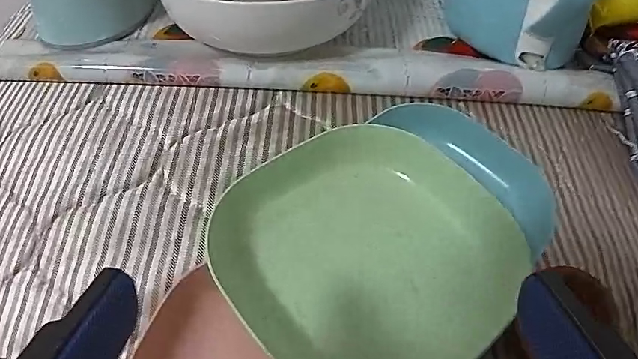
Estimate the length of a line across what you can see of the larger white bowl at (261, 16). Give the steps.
Physical span: about 16.3 cm
Edge pixels: (162, 6), (370, 2)
Apparent span = sqrt((370 - 162)^2 + (6 - 2)^2) = 208 px
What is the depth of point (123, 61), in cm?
34.9
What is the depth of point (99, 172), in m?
0.299
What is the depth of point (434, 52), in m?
0.410
